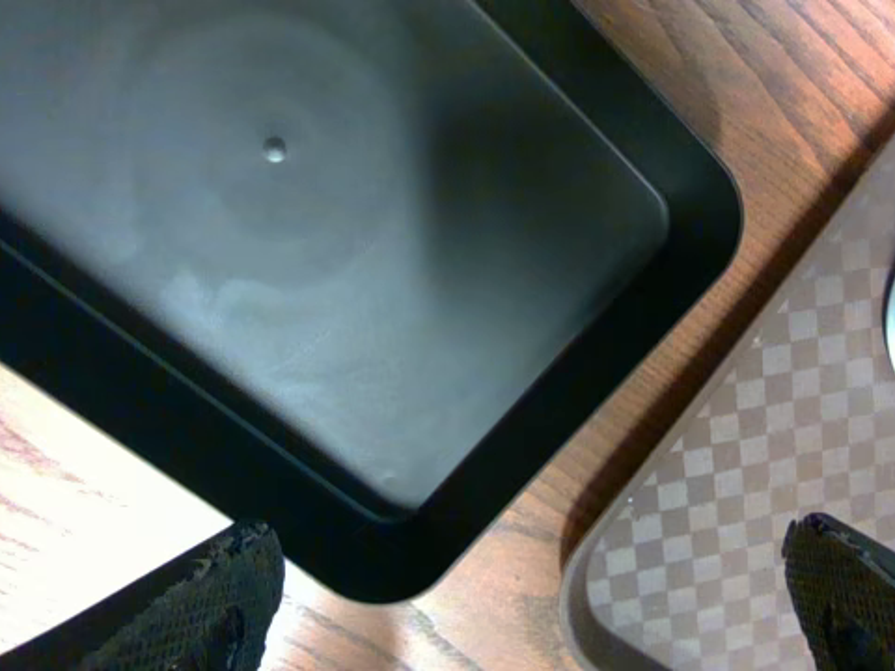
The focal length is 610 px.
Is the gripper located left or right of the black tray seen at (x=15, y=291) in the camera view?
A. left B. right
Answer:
B.
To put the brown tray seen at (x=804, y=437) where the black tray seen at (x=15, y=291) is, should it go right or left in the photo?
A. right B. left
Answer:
B.
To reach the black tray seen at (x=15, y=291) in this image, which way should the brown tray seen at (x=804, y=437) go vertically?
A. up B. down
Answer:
A.
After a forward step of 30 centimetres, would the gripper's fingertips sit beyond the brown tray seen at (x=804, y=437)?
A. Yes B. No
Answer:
A.
